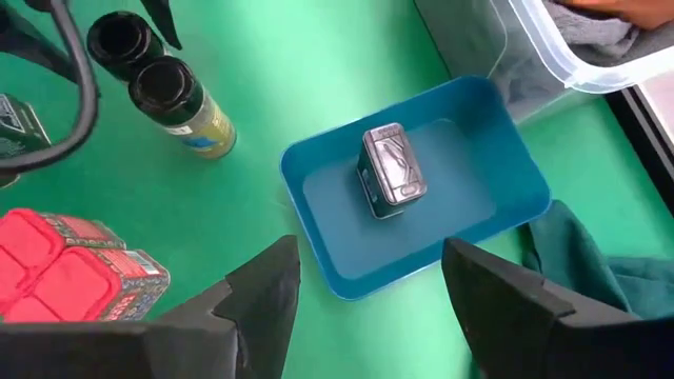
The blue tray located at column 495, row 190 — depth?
around 319 mm
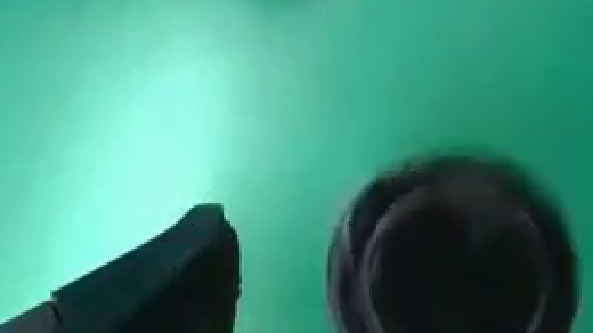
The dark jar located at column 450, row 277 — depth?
around 121 mm
